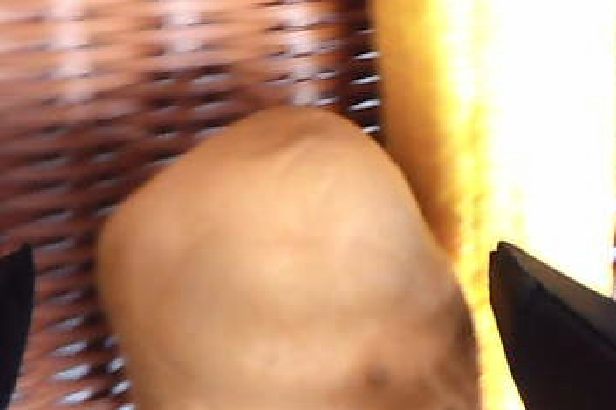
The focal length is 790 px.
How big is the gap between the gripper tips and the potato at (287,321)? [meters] 0.015
